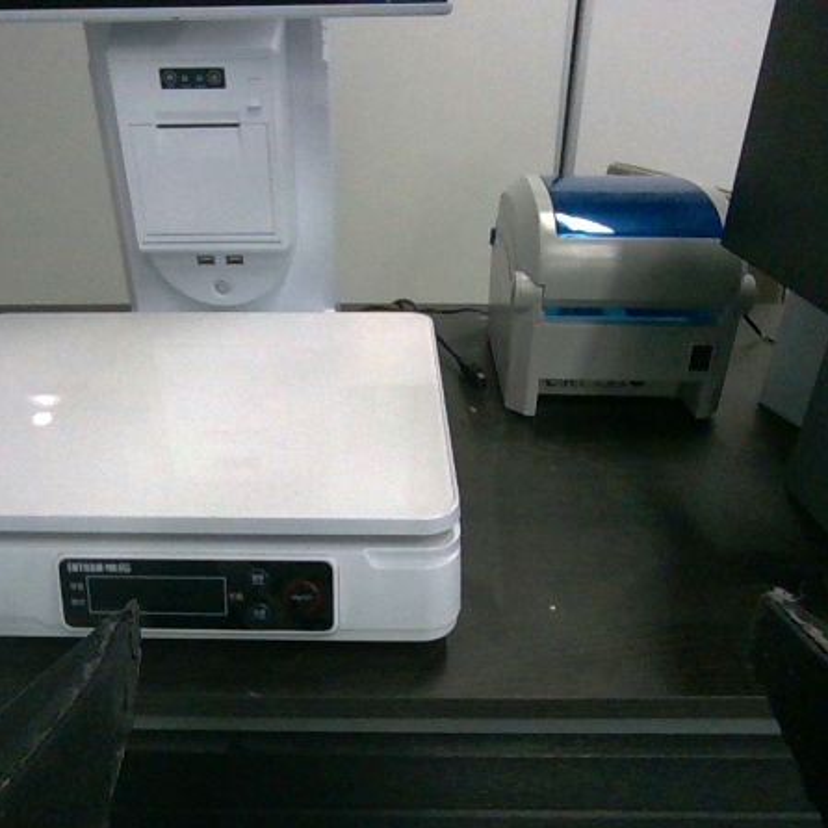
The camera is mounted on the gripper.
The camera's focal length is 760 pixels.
left/right distance from the fingertips to the white scale
Measure in centimeters. Round it.
Answer: 5 centimetres left
